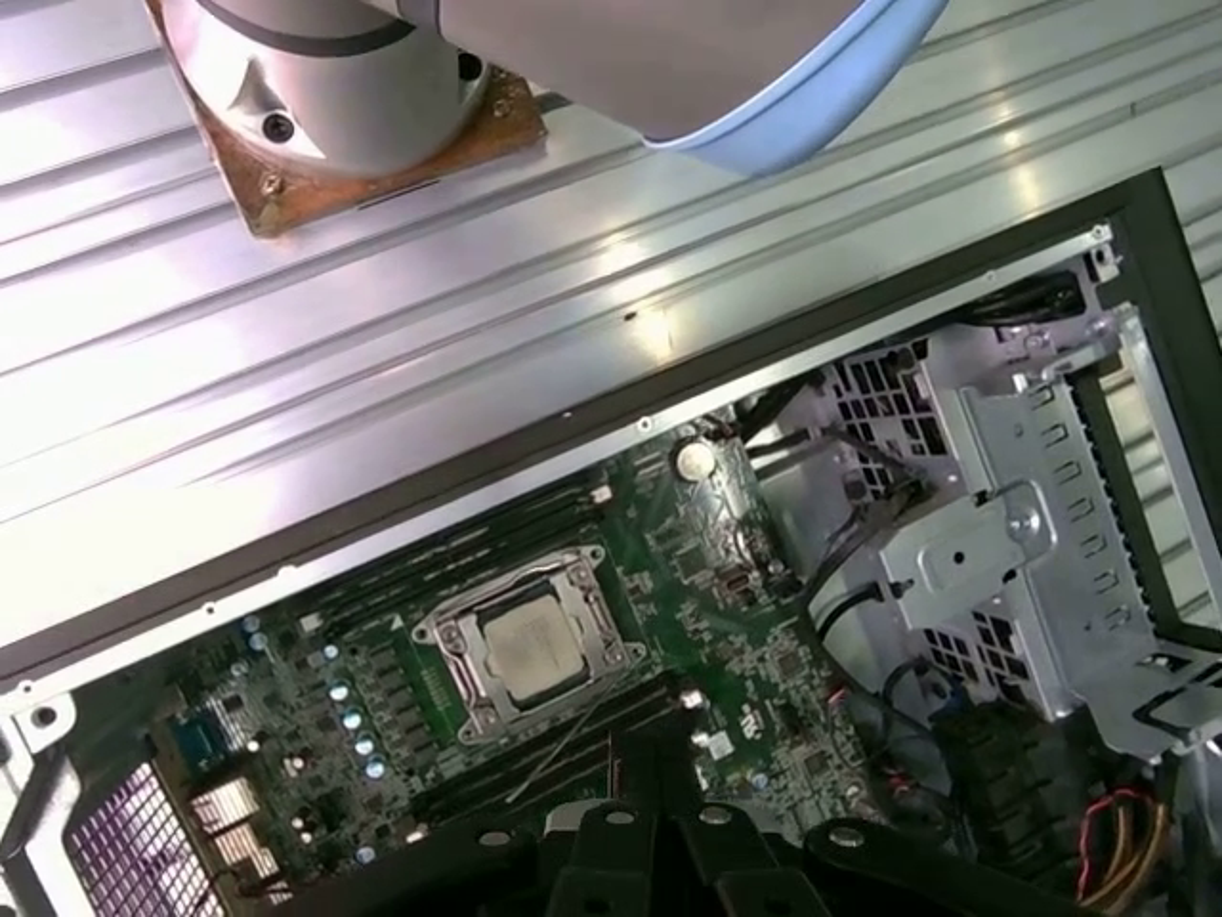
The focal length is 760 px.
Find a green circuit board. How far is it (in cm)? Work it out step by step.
Position in the image: (319, 717)
Edges: (211, 837), (794, 613)
Size in the image = sqrt((794 - 211)**2 + (837 - 613)**2) = 625 px
Real size ~ 29.7 cm
Distance = focal length * real size / size in the image = 760 * 29.7 / 625 = 36.1 cm
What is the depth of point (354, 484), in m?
0.39
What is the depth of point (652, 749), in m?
0.14
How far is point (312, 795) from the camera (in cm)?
35.8
